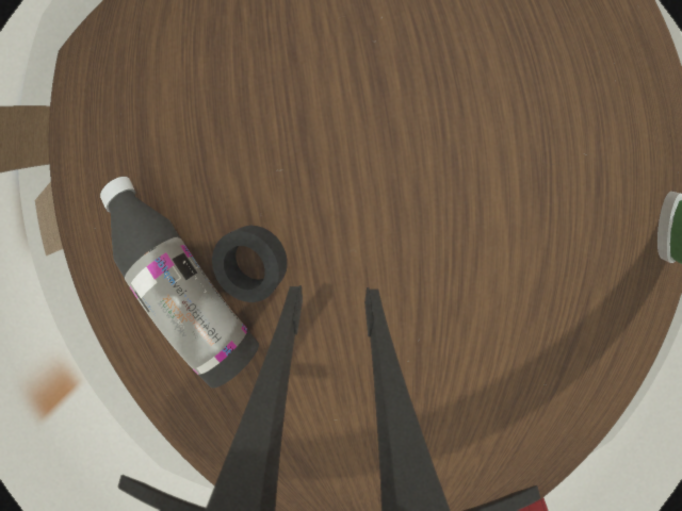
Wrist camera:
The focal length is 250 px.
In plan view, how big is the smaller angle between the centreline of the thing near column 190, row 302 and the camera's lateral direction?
about 56 degrees
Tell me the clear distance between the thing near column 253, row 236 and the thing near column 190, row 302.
about 0.3 inches
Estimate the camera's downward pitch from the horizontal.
about 71 degrees
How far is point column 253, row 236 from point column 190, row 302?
about 2.5 inches
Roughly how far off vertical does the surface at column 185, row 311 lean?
about 44 degrees
